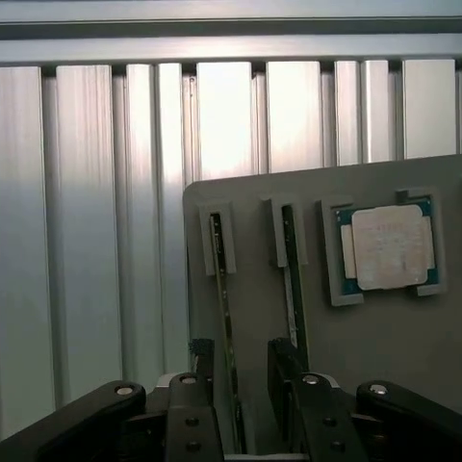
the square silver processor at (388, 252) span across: 5 cm
